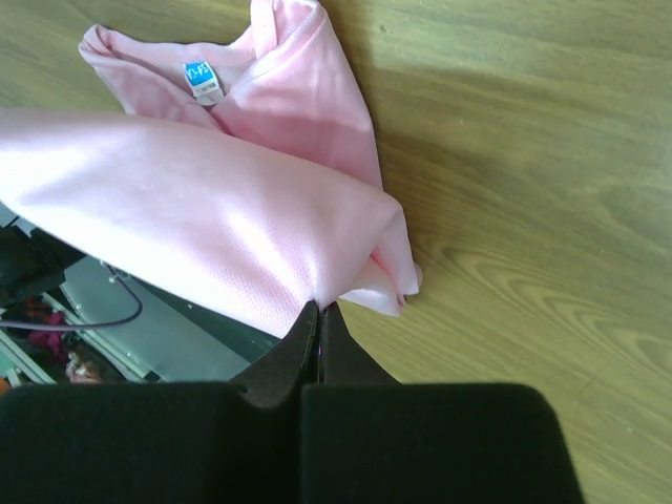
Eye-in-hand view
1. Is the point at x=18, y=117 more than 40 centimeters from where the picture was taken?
No
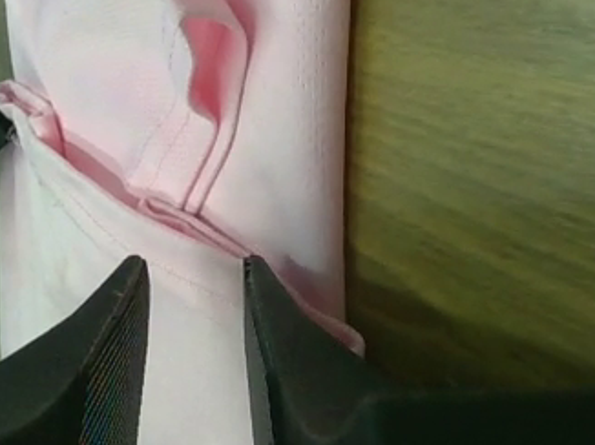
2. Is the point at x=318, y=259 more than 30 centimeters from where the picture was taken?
No
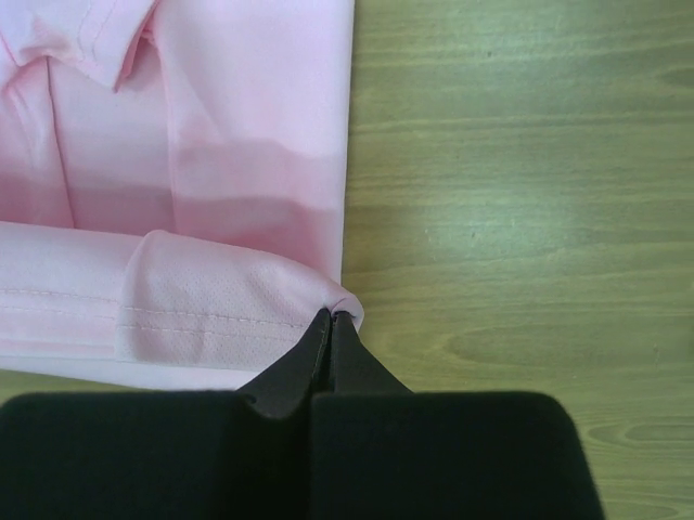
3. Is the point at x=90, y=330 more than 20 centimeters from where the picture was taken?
No
